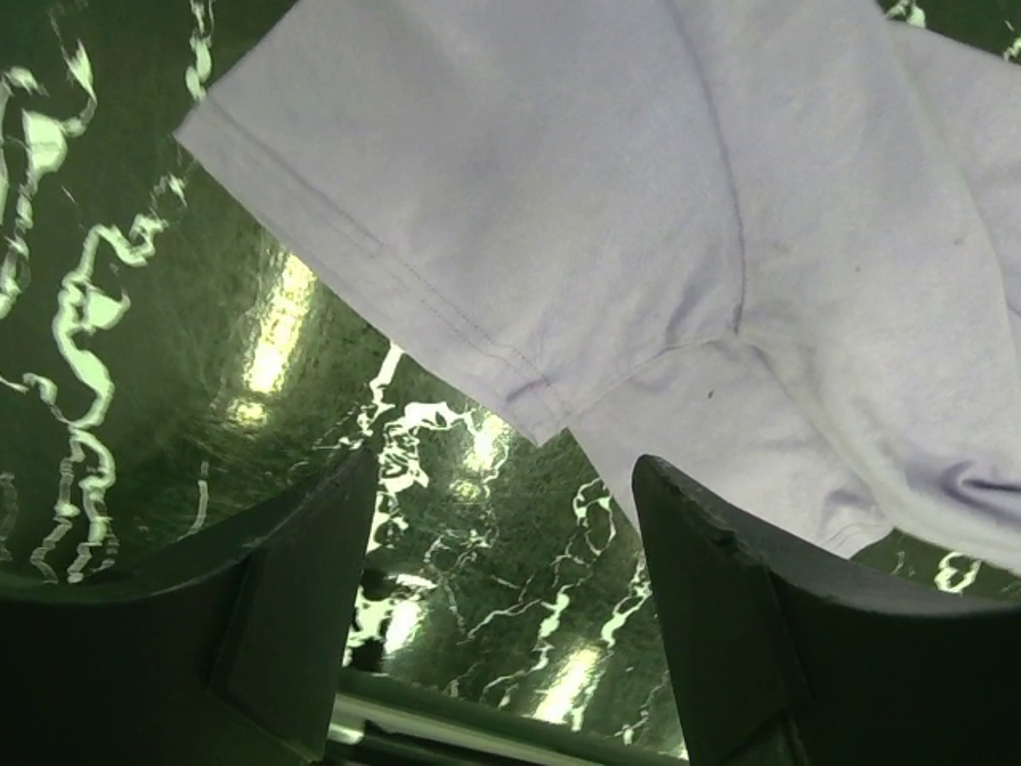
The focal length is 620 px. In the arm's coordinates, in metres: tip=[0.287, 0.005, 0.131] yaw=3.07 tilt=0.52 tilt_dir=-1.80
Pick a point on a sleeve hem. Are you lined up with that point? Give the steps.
Sleeve hem: at (480, 343)
Spot straight below the gripper: (482, 338)
Gap right in the image ≈ -0.001 m
Gap up in the image ≈ -0.002 m
Image right, in the arm's axes = (cos(yaw), sin(yaw)) = (cos(3.07), sin(3.07)) = (-0.997, 0.072)
Image up, in the arm's axes = (-sin(yaw), cos(yaw)) = (-0.072, -0.997)
Move = gap right × image right + gap up × image up = -0.001 × (-0.997, 0.072) + (-0.002) × (-0.072, -0.997) = (0.001, 0.002) m
Target = tip + move = (0.287, 0.005) + (0.001, 0.002) = (0.288, 0.007) m
Length of the move = √(0.001² + 0.002²) = 0.002 m
Lined up (within 0.02 m)? 0.002 < 0.02, so yes
